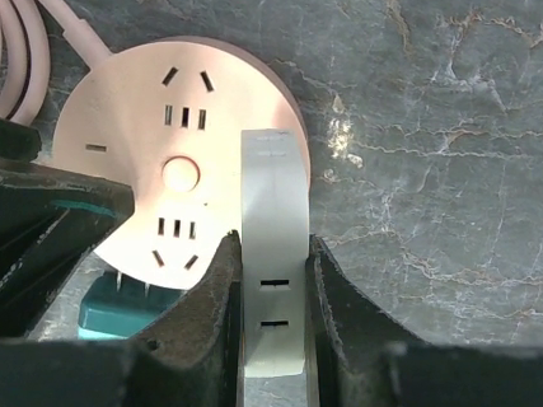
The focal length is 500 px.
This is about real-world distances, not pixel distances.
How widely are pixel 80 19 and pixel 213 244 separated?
101 mm

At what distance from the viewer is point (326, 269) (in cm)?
11.5

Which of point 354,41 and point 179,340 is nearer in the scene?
point 179,340

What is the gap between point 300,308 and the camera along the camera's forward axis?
12.8 centimetres

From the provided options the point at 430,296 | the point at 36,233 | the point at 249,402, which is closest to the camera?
the point at 36,233

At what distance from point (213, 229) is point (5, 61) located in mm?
112

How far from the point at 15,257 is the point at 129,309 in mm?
84

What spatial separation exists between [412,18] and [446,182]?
73 millimetres

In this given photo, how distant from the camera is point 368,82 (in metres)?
0.21

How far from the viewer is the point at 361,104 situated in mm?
210

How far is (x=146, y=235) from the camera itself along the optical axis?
0.20 m

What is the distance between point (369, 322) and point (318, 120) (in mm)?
140

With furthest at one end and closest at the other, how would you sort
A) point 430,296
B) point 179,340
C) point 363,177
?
1. point 430,296
2. point 363,177
3. point 179,340

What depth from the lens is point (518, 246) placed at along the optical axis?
0.762ft

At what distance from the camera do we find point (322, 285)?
10.5 centimetres

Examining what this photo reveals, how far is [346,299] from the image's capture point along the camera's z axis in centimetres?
9.7

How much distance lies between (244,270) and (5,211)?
66 millimetres

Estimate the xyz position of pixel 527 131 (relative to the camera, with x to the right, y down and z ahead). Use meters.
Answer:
(0.112, -0.031, 0.213)

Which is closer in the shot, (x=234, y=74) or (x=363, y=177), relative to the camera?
(x=234, y=74)

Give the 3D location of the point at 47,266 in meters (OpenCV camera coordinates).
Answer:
(-0.070, 0.020, 0.159)

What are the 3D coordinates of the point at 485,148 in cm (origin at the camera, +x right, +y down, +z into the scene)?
(9.4, -2.4, 21.6)

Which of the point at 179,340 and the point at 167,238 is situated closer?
the point at 179,340

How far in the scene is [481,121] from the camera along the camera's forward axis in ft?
0.69
